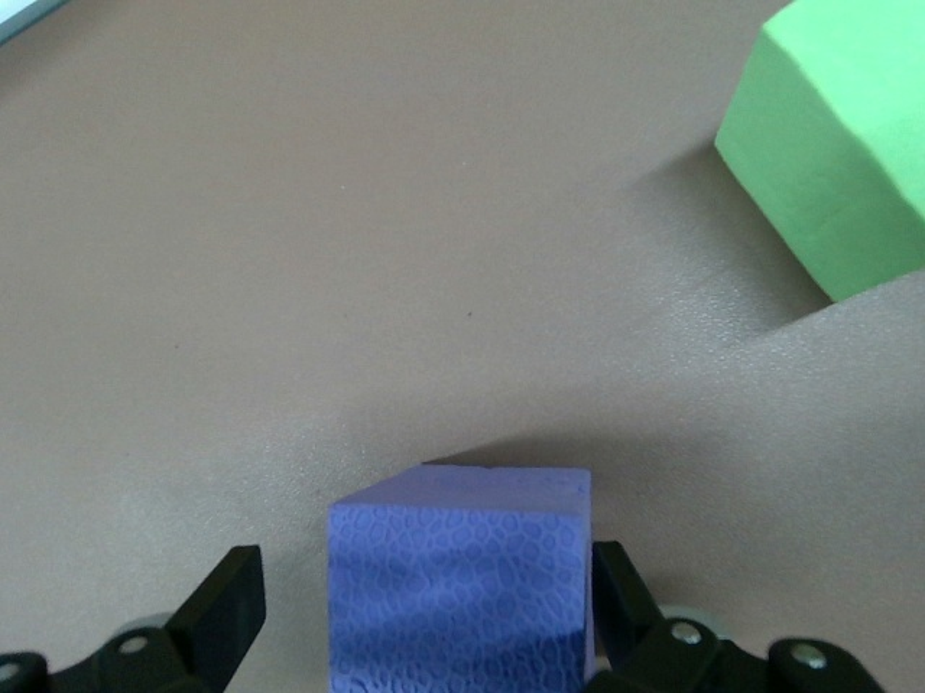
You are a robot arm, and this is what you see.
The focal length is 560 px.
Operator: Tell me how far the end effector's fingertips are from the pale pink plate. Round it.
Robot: not in view
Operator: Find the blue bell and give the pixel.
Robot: can't see any blue bell
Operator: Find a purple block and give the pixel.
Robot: (460, 579)
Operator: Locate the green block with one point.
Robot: (839, 137)
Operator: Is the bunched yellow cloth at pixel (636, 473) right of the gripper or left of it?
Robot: not in this picture
